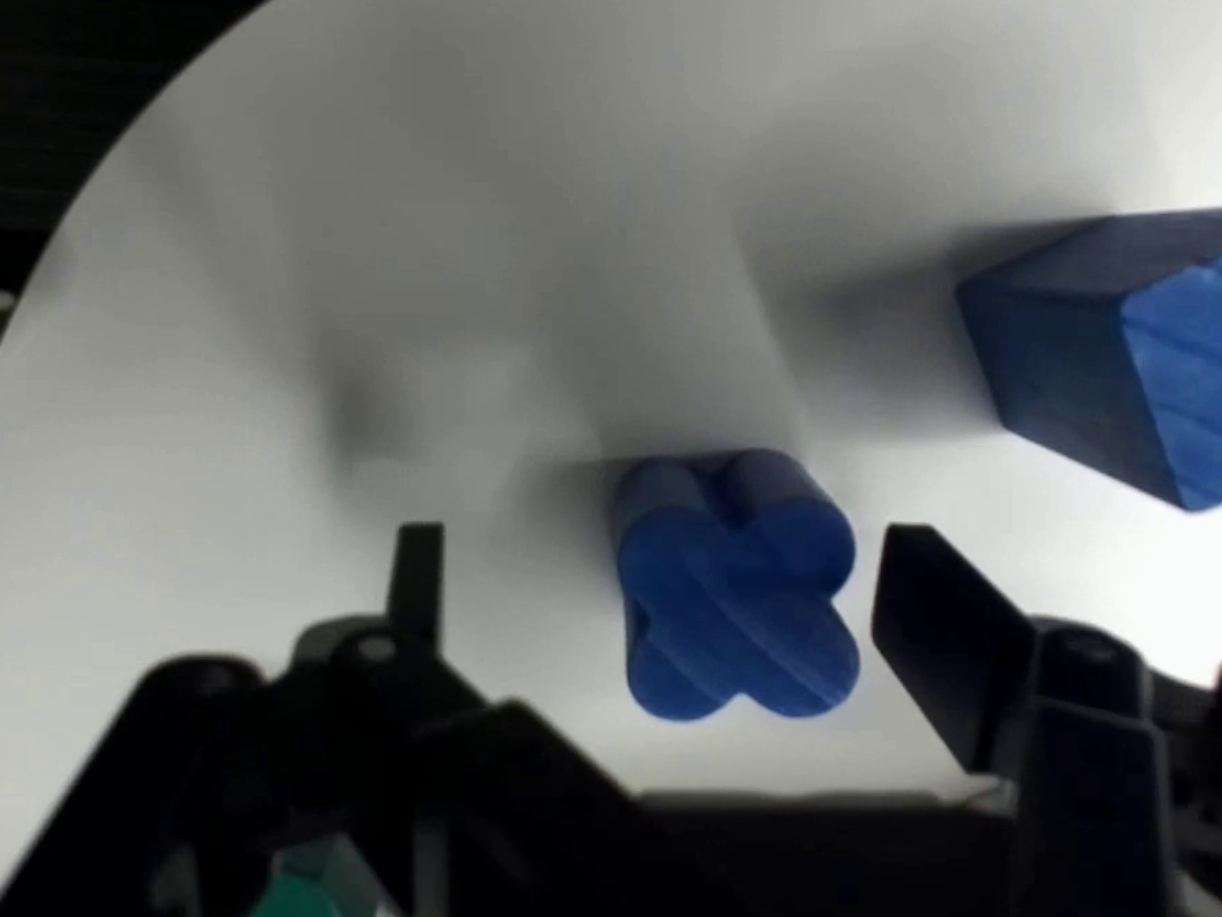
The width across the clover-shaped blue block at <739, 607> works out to 3.5cm.
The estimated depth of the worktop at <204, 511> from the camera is 21.2cm.
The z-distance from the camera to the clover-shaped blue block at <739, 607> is 15.9cm.
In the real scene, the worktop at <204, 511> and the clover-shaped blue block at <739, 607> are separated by 11.3cm, point to point.
